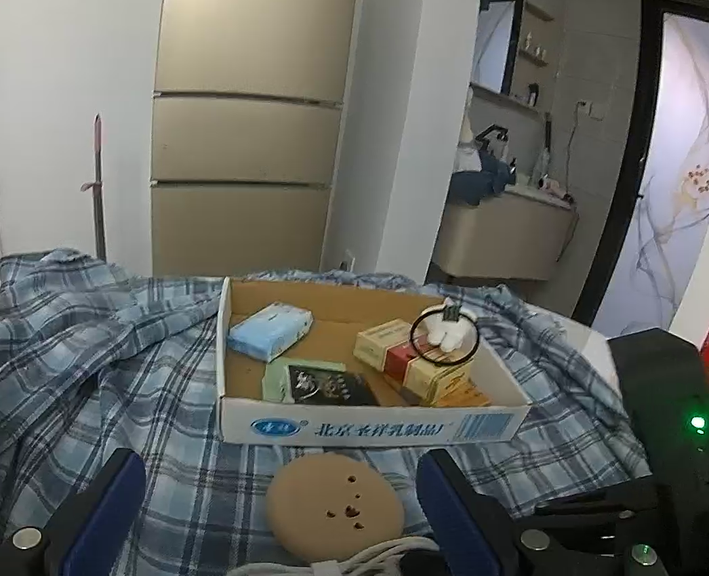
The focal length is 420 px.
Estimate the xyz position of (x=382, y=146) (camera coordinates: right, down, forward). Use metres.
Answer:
(0.114, -0.511, 1.453)

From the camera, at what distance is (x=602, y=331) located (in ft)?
6.206

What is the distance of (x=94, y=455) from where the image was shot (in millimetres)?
207

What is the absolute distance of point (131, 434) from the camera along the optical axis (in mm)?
232

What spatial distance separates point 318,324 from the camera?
423mm

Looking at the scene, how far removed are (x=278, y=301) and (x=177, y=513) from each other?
9.72 inches

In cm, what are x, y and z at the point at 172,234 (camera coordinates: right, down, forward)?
(-50.0, -16.1, 108.2)

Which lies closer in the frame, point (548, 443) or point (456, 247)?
point (548, 443)

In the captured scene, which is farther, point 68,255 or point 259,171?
point 259,171

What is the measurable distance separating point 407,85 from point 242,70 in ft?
1.882

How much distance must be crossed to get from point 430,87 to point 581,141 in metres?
1.152

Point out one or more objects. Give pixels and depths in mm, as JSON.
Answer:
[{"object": "blue tissue pack", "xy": [272, 332], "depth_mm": 342}, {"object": "shallow cardboard box", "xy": [370, 427], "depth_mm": 268}, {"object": "white fluffy charm", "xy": [444, 332], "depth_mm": 332}]

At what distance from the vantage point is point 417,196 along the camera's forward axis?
145.9 centimetres

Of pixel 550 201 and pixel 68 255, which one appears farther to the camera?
pixel 550 201

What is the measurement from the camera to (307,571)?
163 mm

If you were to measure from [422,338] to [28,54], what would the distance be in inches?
65.08

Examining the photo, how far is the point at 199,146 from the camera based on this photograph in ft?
3.335

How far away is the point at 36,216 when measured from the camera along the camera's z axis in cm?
126.5
